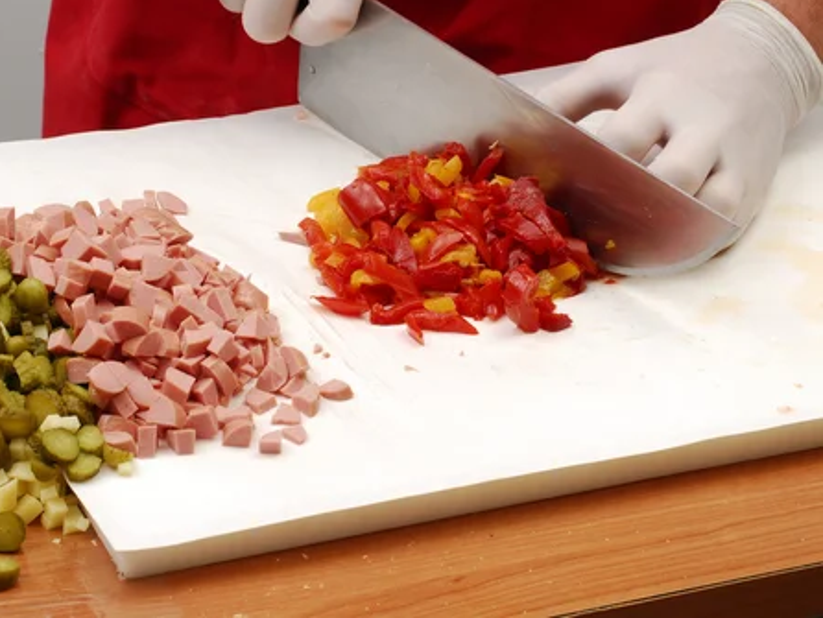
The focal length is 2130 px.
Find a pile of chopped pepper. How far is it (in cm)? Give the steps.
Location: (445, 246)
Edge pixels: (301, 227), (596, 268)
Span in pixels = √((596 − 301)² + (268 − 227)²) = 298 px
Physical span ≈ 16.6 cm
Distance = focal length × physical span / span in pixels = 2130 × 16.6 / 298 = 118.7 cm
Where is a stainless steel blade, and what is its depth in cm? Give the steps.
Location: (536, 139)
Edge pixels: (307, 47), (720, 249)
Span in pixels = √((720 − 307)² + (249 − 47)²) = 460 px
Physical span ≈ 26.8 cm
Distance = focal length × physical span / span in pixels = 2130 × 26.8 / 460 = 124.1 cm
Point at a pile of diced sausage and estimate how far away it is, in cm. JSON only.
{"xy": [161, 329], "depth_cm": 107.7}
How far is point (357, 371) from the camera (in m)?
1.114
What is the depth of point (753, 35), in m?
1.275
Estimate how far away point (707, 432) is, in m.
1.053
